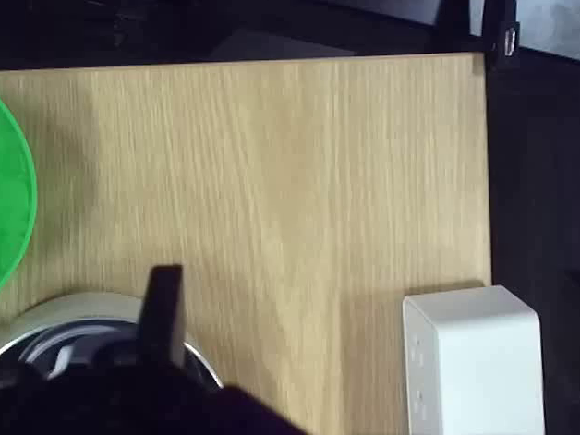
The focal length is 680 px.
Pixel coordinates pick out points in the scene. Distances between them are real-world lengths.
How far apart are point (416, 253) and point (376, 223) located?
0.04m

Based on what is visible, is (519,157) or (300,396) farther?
(519,157)

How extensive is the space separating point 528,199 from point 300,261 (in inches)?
44.23

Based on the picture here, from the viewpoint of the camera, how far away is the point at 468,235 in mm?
519

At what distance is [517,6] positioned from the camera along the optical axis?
1.759 ft

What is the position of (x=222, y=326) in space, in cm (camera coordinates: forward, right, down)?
(46.9, -4.7, 7.6)

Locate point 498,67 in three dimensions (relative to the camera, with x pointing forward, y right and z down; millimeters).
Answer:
(510, 153, -110)

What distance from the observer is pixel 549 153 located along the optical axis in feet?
4.89

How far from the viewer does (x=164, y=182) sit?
448 millimetres

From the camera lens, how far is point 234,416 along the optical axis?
0.09 metres

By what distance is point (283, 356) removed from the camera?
0.48 m

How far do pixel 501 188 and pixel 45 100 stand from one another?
1.20 meters

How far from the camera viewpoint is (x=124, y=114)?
17.15 inches

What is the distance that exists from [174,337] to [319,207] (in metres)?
0.36

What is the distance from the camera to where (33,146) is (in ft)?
1.38

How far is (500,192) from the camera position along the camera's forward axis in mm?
1463

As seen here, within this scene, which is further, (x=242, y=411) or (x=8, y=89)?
(x=8, y=89)

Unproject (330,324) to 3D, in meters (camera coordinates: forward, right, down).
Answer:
(0.492, 0.028, 0.077)

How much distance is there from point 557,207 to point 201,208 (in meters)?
1.23

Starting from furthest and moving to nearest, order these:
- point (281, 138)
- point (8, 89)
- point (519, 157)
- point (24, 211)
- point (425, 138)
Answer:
point (519, 157), point (425, 138), point (281, 138), point (8, 89), point (24, 211)

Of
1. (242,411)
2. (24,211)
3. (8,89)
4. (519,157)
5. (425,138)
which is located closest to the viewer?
(242,411)

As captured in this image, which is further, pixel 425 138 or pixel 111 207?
pixel 425 138
